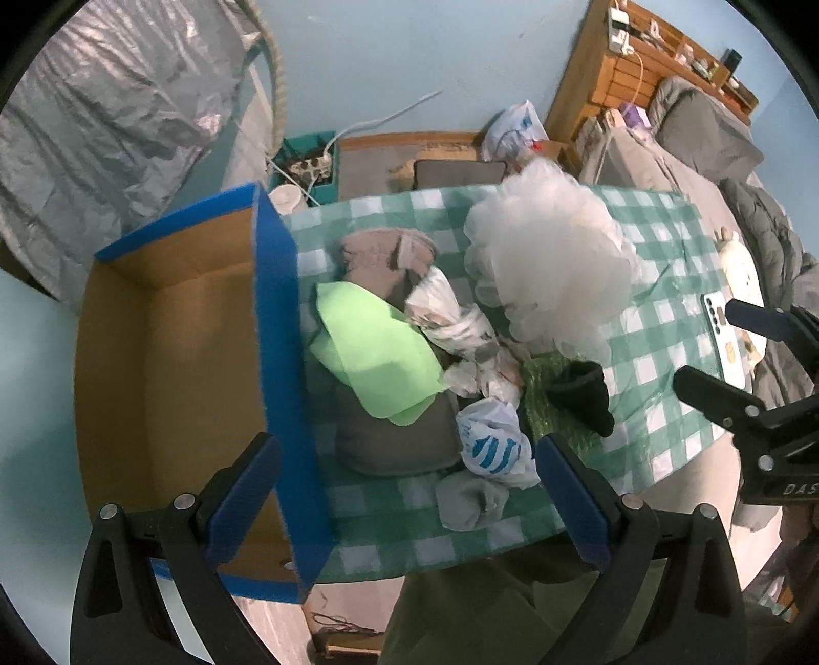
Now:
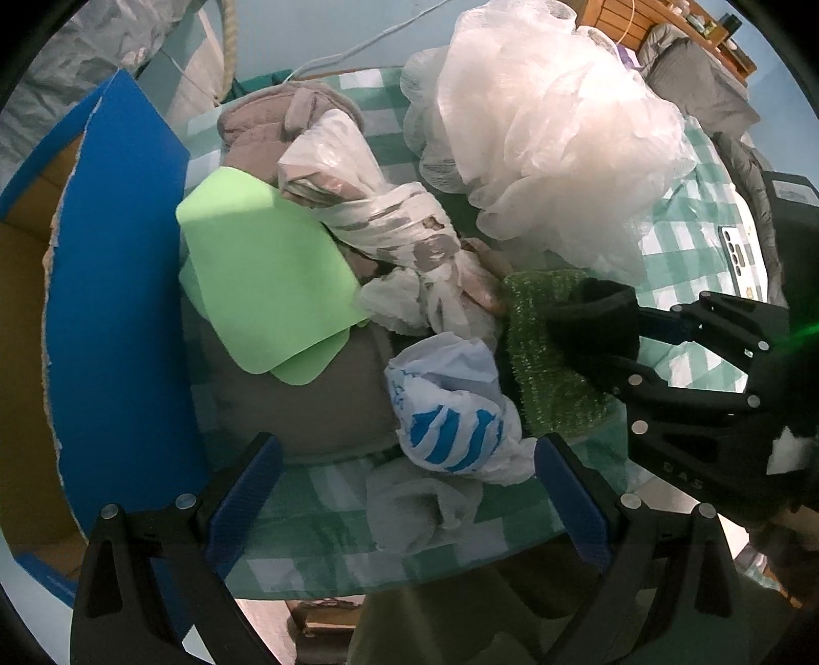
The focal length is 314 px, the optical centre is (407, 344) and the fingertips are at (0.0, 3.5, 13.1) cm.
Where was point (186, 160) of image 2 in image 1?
[295, 252]
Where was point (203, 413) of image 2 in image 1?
[322, 442]
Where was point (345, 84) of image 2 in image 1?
[416, 203]
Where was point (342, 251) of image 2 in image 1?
[433, 349]
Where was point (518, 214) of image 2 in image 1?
[533, 327]
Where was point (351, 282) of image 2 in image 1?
[438, 367]
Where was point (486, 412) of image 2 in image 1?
[512, 440]
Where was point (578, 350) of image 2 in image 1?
[566, 408]
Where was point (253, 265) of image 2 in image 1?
[381, 355]
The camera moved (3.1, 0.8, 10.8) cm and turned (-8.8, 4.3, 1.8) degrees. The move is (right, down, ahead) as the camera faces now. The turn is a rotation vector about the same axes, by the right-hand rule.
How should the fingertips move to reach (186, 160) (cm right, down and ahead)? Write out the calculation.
In image 1: (295, 252)
Lens distortion: too large to triangulate
Estimated depth ≈ 16.6 cm
Right of the camera ≈ -17.1 cm
Down from the camera ≈ -14.2 cm
From the fingertips = (right, down, depth) − fingertips = (-17.1, -14.2, 16.6) − (0.0, 3.5, 13.1) = (-17.1, -17.7, 3.5) cm
Between the fingers? no
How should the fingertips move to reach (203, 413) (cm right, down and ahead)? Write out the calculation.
In image 1: (322, 442)
Lens distortion: too large to triangulate
Estimated depth ≈ 16.0 cm
Right of the camera ≈ -12.5 cm
Down from the camera ≈ 4.2 cm
From the fingertips = (right, down, depth) − fingertips = (-12.5, 4.2, 16.0) − (0.0, 3.5, 13.1) = (-12.5, 0.7, 2.9) cm
Between the fingers? no
